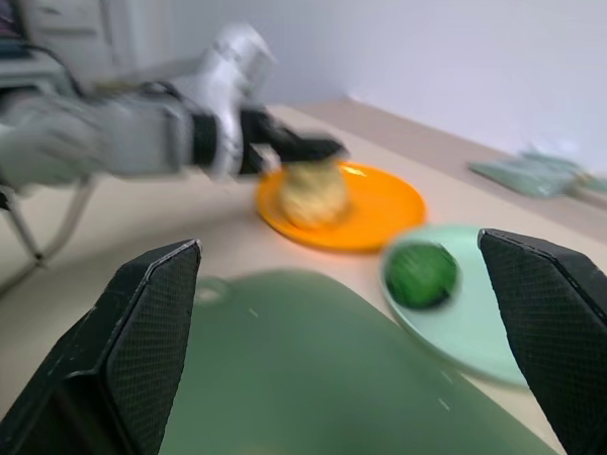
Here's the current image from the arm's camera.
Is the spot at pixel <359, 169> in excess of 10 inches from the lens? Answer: Yes.
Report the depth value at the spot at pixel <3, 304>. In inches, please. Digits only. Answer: 12.1
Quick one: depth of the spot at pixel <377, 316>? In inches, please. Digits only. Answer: 12.8
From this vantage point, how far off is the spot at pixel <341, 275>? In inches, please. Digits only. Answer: 14.6
